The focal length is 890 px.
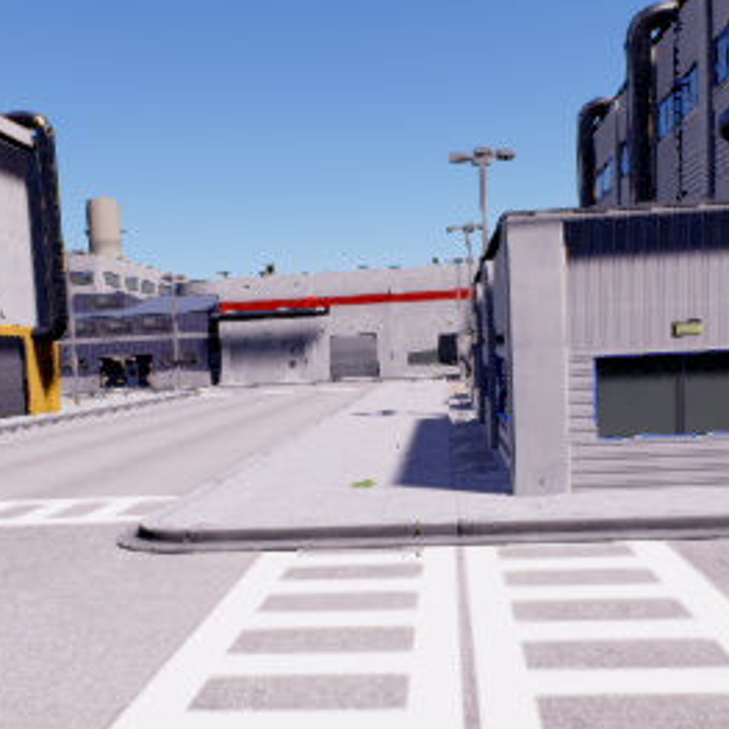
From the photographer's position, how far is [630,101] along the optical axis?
37.0m

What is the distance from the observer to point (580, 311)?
15.7m

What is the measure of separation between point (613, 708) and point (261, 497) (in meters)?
10.6

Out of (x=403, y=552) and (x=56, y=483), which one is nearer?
(x=403, y=552)

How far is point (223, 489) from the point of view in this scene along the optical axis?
18.1 metres

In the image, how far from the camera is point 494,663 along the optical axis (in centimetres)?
808

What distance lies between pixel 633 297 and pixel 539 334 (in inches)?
69.2

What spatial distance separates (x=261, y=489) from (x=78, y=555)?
16.0 feet

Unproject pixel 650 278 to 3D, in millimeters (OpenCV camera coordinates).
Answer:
(4956, -1421, 15579)

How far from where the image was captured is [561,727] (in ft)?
21.8

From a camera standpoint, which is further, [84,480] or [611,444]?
[84,480]

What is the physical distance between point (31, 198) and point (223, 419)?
64.6 ft

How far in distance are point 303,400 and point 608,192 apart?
22019mm

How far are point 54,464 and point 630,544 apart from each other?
63.2ft

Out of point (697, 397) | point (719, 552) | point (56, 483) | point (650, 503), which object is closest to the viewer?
point (719, 552)

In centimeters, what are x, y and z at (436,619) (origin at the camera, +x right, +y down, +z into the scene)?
(79, 282, 951)

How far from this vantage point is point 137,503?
18.5 m

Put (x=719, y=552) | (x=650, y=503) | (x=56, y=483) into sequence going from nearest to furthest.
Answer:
(x=719, y=552)
(x=650, y=503)
(x=56, y=483)

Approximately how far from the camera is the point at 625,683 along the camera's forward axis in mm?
7470

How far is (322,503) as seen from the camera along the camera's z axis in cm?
1583

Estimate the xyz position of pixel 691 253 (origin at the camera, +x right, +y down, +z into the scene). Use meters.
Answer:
(5.64, -1.84, 15.51)

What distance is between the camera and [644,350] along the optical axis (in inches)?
614
